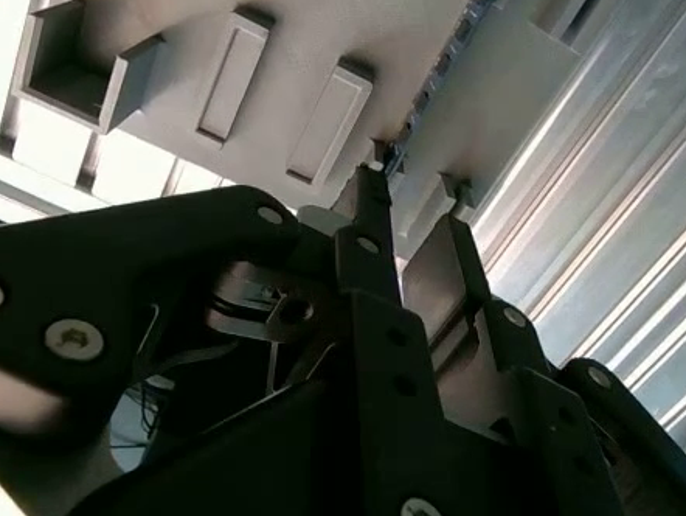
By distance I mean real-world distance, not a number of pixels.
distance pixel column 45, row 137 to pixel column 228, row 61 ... 10.5 cm.
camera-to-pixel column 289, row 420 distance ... 8.0 cm.
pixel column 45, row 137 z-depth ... 29.6 cm.
